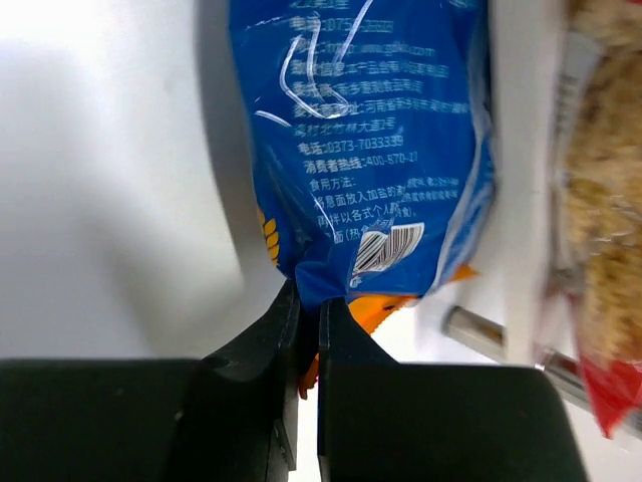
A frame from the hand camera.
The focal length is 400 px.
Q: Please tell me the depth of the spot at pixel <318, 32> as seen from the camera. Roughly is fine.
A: 114 millimetres
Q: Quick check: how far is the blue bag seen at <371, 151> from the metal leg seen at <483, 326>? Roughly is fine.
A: 202 millimetres
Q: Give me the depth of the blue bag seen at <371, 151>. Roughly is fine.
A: 123 millimetres
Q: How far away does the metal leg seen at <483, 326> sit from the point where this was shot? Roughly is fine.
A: 277 millimetres
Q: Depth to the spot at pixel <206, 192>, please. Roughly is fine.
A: 136 millimetres
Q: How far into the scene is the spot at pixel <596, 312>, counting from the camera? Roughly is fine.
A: 173 millimetres
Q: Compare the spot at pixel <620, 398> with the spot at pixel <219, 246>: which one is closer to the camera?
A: the spot at pixel <219, 246>
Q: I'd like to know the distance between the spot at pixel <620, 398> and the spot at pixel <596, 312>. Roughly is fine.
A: 39 millimetres
